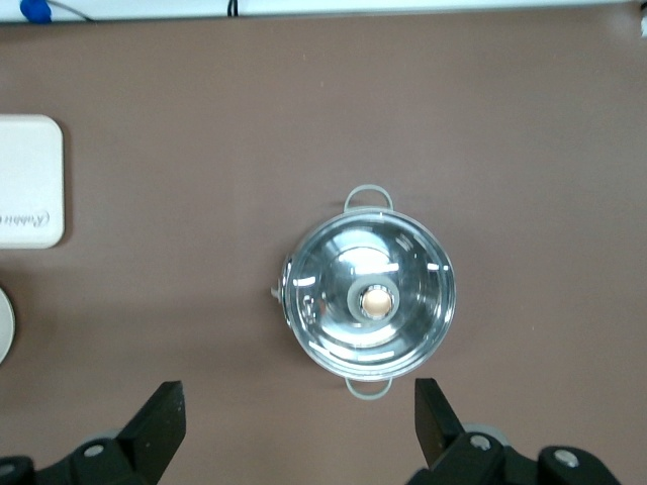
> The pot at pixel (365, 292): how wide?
Approx. 24.3 cm
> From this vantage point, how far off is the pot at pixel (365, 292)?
Approx. 50.0 cm
